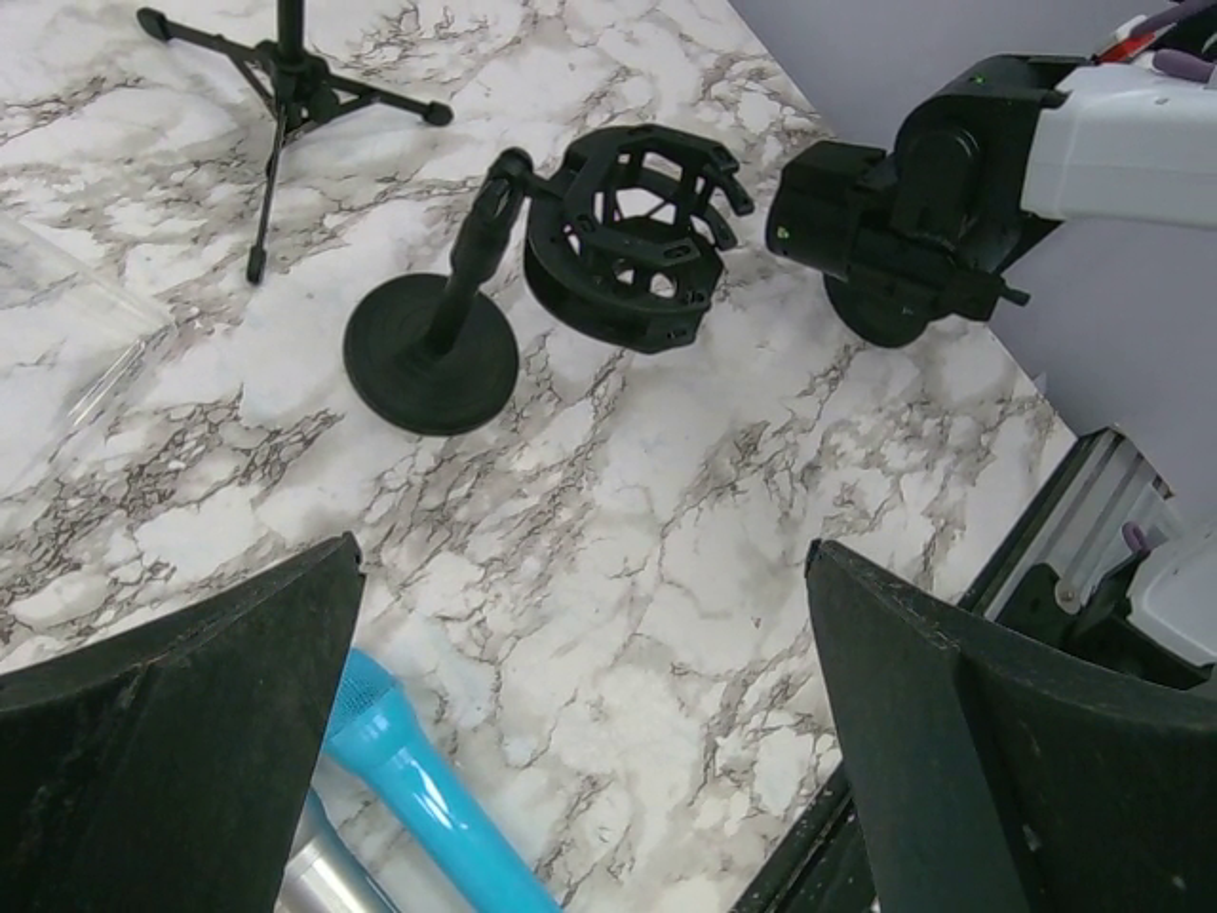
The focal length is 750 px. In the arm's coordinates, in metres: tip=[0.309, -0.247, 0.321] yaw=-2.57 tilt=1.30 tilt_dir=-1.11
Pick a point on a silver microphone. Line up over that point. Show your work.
Silver microphone: pixel (328, 879)
Where the gripper would land: (403, 694)
Gap right in the picture ≈ -0.025 m
Gap up in the picture ≈ -0.083 m
Picture right, in the arm's axes = (cos(yaw), sin(yaw)) = (cos(-2.57), sin(-2.57)) = (-0.841, -0.541)
Picture up, in the arm's axes = (-sin(yaw), cos(yaw)) = (0.541, -0.841)
Move = gap right * picture right + gap up * picture up = -0.025 * (-0.841, -0.541) + (-0.083) * (0.541, -0.841) = (-0.024, 0.083) m
Goal = tip + move = (0.309, -0.247) + (-0.024, 0.083) = (0.285, -0.164) m
Length of the move = sqrt((-0.024)^2 + 0.083^2) = 0.086 m
Lined up before the move (within 0.02 m)? 0.086 >= 0.02, so no
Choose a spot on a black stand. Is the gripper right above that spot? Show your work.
Black stand: pixel (301, 99)
Where the gripper would land: (403, 694)
Gap right in the picture ≈ -0.100 m
Gap up in the picture ≈ 0.332 m
Picture right, in the arm's axes = (cos(yaw), sin(yaw)) = (cos(-2.57), sin(-2.57)) = (-0.841, -0.541)
Picture up, in the arm's axes = (-sin(yaw), cos(yaw)) = (0.541, -0.841)
Move = gap right * picture right + gap up * picture up = -0.100 * (-0.841, -0.541) + 0.332 * (0.541, -0.841) = (0.264, -0.225) m
Goal = tip + move = (0.309, -0.247) + (0.264, -0.225) = (0.573, -0.472) m
Length of the move = sqrt(0.264^2 + (-0.225)^2) = 0.347 m
Lined up (within 0.02 m)? 0.347 >= 0.02, so no
